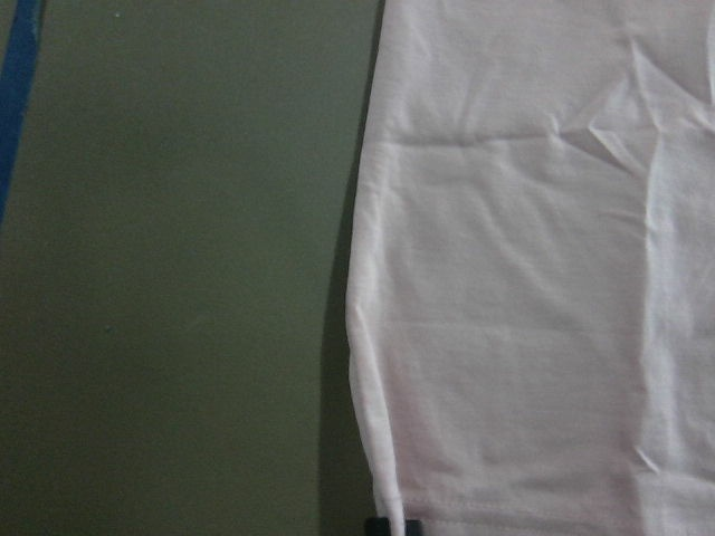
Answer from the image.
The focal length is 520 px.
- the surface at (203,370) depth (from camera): 6.7 in
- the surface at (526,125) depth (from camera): 7.5 in
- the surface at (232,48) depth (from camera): 7.3 in
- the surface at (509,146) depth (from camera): 7.4 in
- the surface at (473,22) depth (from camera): 7.6 in
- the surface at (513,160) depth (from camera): 7.4 in
